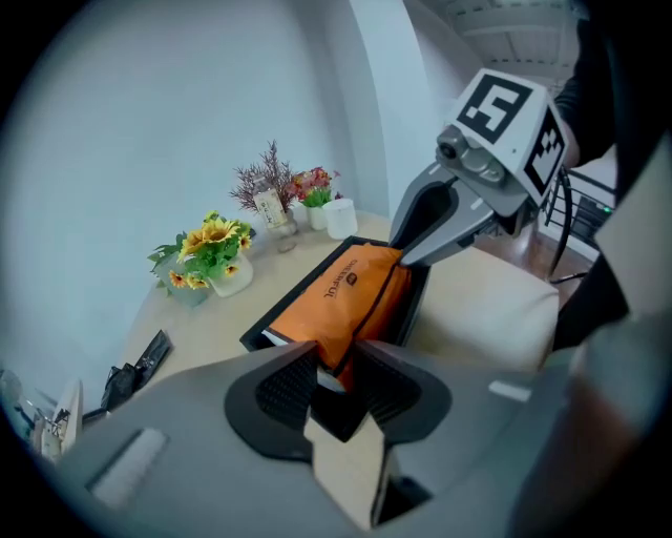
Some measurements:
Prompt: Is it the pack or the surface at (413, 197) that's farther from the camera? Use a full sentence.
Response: As for the pack and the surface at (413, 197), the farther away is the surface at (413, 197).

